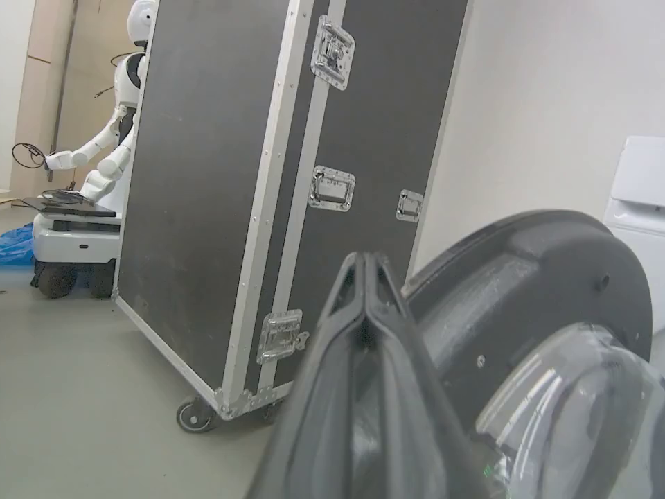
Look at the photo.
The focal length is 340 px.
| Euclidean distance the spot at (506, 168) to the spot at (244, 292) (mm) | 907 |
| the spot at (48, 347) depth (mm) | 1302 |
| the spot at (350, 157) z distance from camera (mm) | 896 |
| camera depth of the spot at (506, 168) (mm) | 1070 |
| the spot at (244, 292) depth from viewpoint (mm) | 791 |
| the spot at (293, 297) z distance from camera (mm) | 888 |
